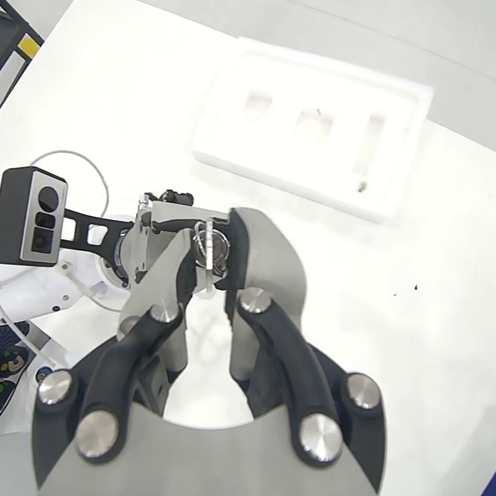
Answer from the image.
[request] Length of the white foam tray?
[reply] 31.4 cm.
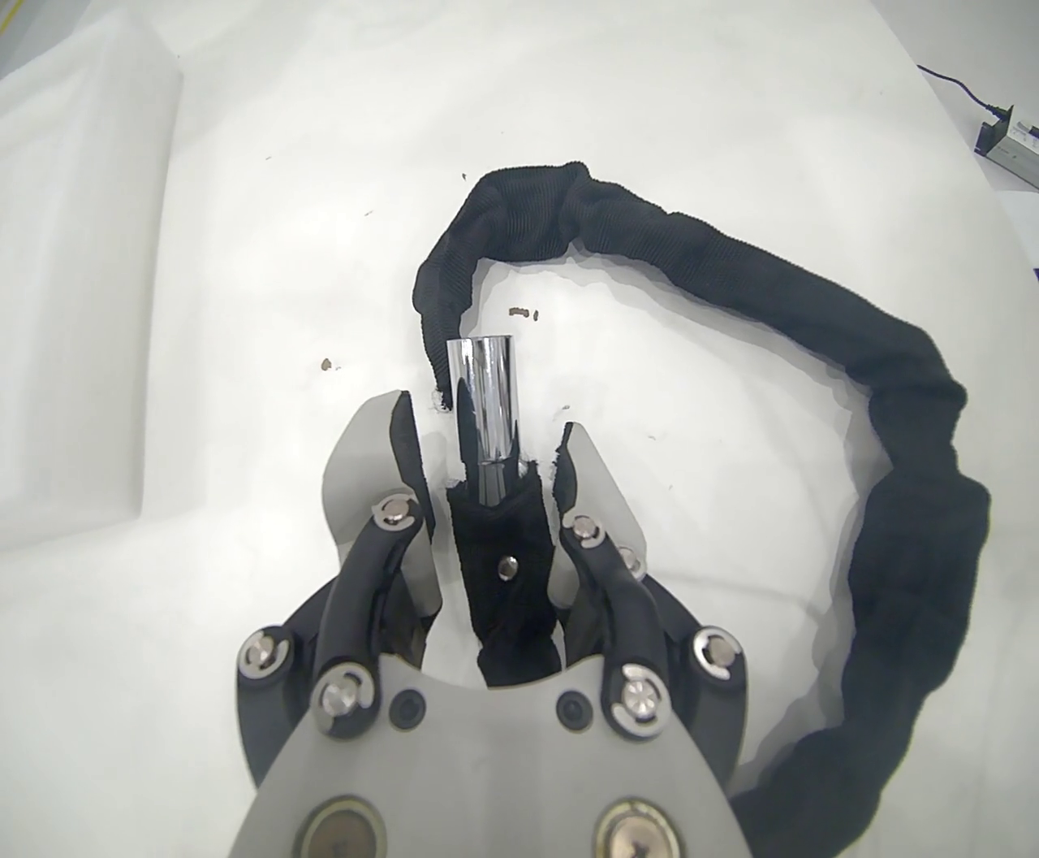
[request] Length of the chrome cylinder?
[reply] 4.7 cm.
